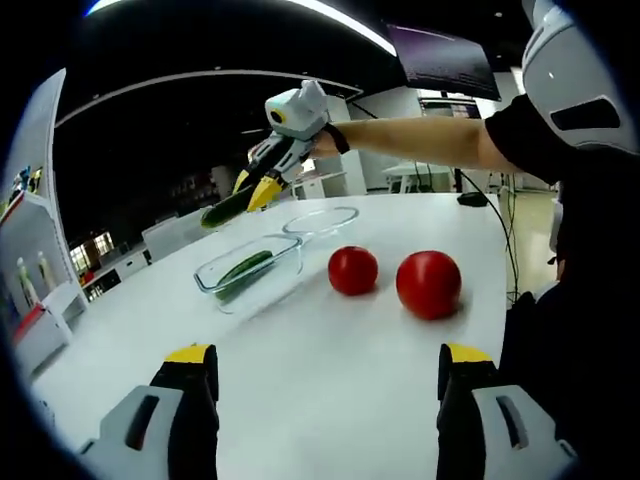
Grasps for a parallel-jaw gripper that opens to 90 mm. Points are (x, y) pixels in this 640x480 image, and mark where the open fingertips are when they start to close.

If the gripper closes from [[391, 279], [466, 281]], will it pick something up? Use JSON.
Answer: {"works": true}

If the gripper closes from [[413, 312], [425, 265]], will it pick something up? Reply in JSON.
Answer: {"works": true}

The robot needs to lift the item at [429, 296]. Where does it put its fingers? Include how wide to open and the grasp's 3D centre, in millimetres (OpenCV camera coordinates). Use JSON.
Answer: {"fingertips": [[390, 281], [467, 282]], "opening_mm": 87, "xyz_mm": [108, 42, 204]}

